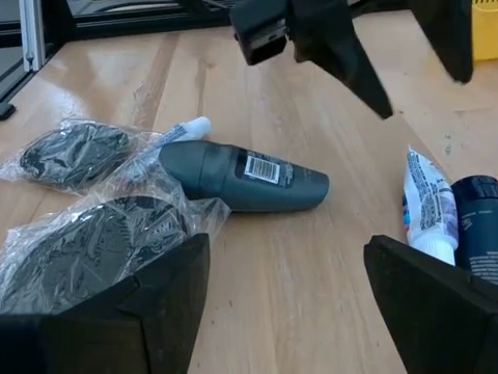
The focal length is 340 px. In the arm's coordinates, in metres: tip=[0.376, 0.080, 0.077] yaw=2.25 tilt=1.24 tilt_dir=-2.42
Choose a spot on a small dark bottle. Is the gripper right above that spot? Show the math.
Small dark bottle: pixel (493, 254)
Going straight down, the gripper lands at: (292, 357)
Offset right in the picture ≈ 0.107 m
Offset up in the picture ≈ 0.040 m
Picture right, in the arm's axes = (cos(yaw), sin(yaw)) = (cos(2.25), sin(2.25)) = (-0.628, 0.778)
Picture up, in the arm's axes = (-sin(yaw), cos(yaw)) = (-0.778, -0.628)
Move = offset right × picture right + offset up × picture up = 0.107 × (-0.628, 0.778) + 0.040 × (-0.778, -0.628) = (-0.098, 0.058) m
New position = tip + move = (0.376, 0.080) + (-0.098, 0.058) = (0.278, 0.138) m
Length of the move = √((-0.098)² + 0.058²) = 0.114 m
Lined up (within 0.02 m)? 0.114 ≥ 0.02, so no
